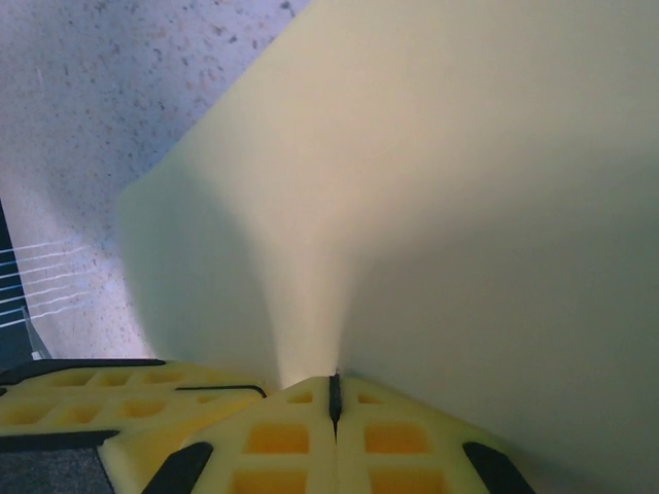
[request] camera to the spot at pixel [261, 246] distance pls
Measure in cm. No need to be exact. Tell me briefly.
[reply] About 11 cm.
[request] Tell me which of the spot at pixel [130, 112] and the spot at pixel [266, 235] sits nearer to the lens. Tell me briefly.
[reply] That's the spot at pixel [266, 235].
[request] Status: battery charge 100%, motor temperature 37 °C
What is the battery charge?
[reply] 100%
[request] I need to know: is the sheet @ [463, 207] over 3 cm from the camera? Write 1 for yes and 0 for no.
[reply] 1
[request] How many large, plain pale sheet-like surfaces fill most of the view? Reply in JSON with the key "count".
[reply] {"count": 1}
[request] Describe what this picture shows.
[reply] A large, plain, pale cream surface fills most of the view, with soft shadows across it. A speckled light surface shows at the upper left, with some thin pale lines near a dark area at the left edge. Yellow gripper parts with black pieces run along the bottom.
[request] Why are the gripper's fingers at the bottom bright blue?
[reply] They aren't blue; the gripper's fingers are yellow with black parts.
